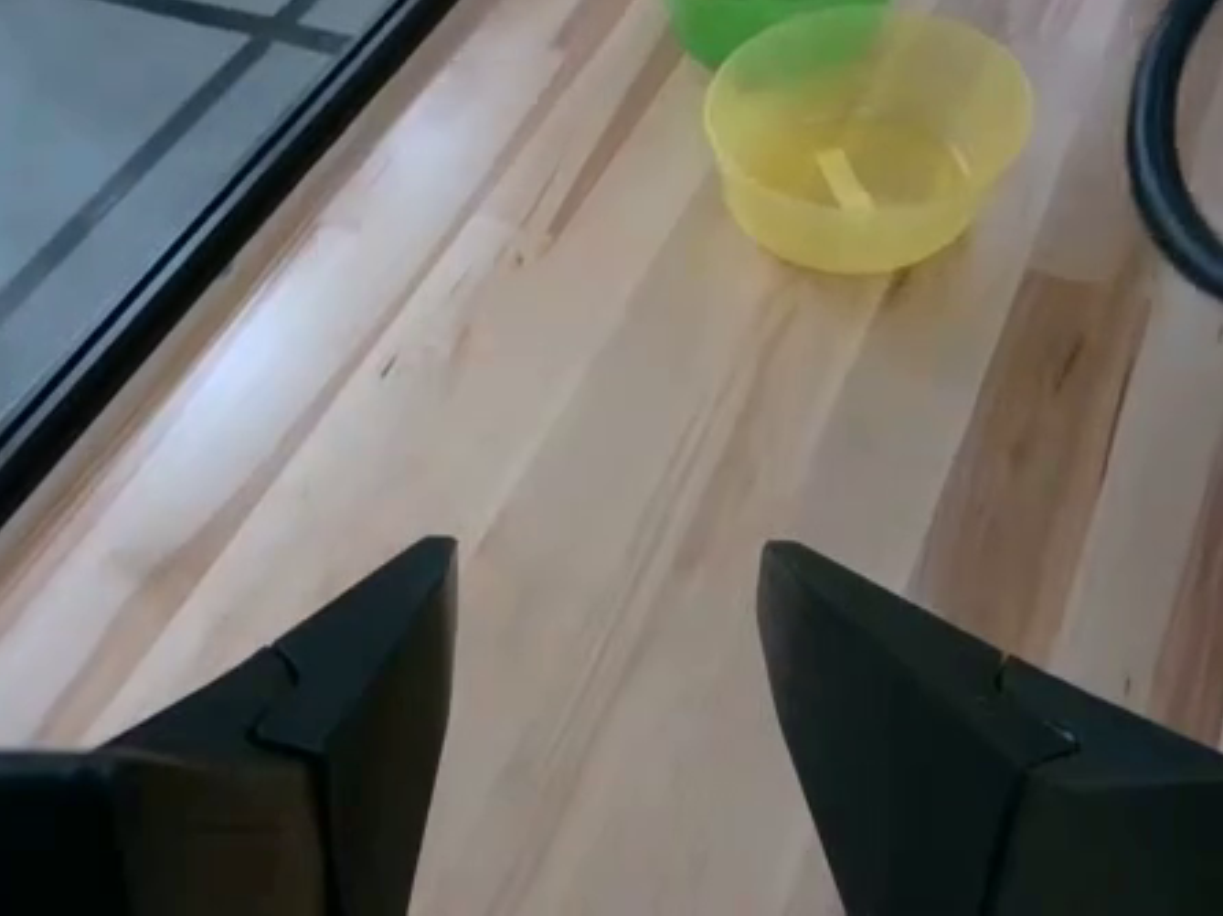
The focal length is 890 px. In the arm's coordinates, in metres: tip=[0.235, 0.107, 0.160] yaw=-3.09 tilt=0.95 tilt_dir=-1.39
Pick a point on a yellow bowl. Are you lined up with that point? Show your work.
Yellow bowl: pixel (867, 133)
Where the gripper would land if it went straight down: (692, 842)
Offset right in the picture ~ 0.101 m
Offset up in the picture ~ 0.273 m
Picture right, in the arm's axes = (cos(yaw), sin(yaw)) = (cos(-3.09), sin(-3.09)) = (-0.999, -0.052)
Picture up, in the arm's axes = (-sin(yaw), cos(yaw)) = (0.052, -0.999)
Move = offset right * picture right + offset up * picture up = 0.101 * (-0.999, -0.052) + 0.273 * (0.052, -0.999) = (-0.087, -0.278) m
Target = tip + move = (0.235, 0.107) + (-0.087, -0.278) = (0.148, -0.171) m
Length of the move = sqrt((-0.087)**2 + (-0.278)**2) = 0.291 m
Lined up (within 0.02 m)? 0.291 >= 0.02, so no
